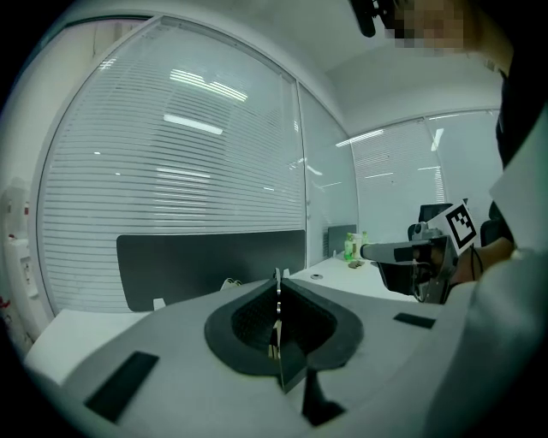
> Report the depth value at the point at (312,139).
Looks like 92.5 cm.
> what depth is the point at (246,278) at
Estimated at 47.7 cm.
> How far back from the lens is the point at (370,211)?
The depth is 152.1 cm.
